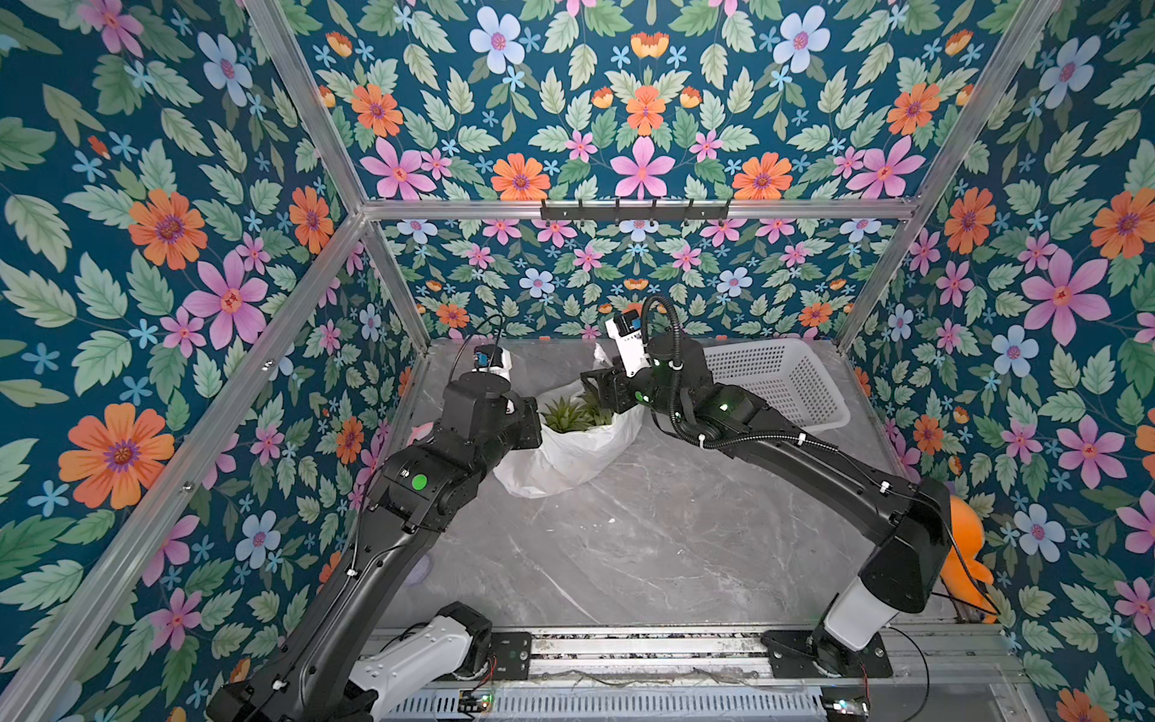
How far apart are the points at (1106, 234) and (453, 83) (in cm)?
102.8
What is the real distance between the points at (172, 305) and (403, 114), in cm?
50.0
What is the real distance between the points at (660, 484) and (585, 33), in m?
0.840
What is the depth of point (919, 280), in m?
0.979
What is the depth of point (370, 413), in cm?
103.6
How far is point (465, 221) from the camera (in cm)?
98.9
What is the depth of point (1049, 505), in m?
0.701
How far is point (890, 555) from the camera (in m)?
0.438
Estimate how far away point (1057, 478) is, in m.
0.685
